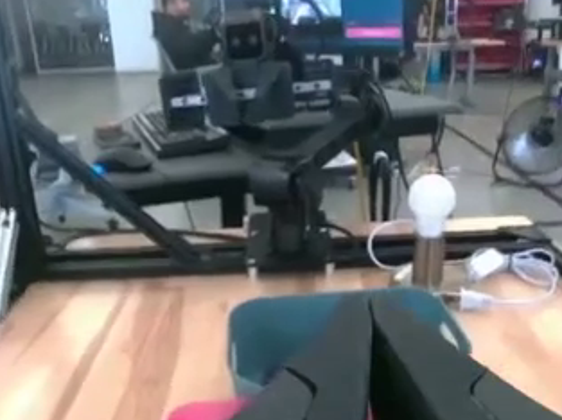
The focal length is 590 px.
### Would you be wrong to say the white light bulb is in neither the centre nor the left of the picture?
no

### Which vertical edge of the frame is not the closest one to the white light bulb, left or right?
left

